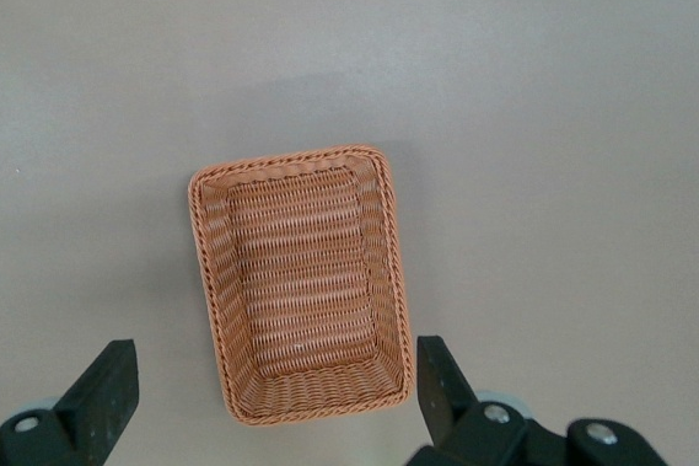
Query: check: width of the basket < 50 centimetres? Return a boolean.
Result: true
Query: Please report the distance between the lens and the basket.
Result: approx. 62.2 centimetres
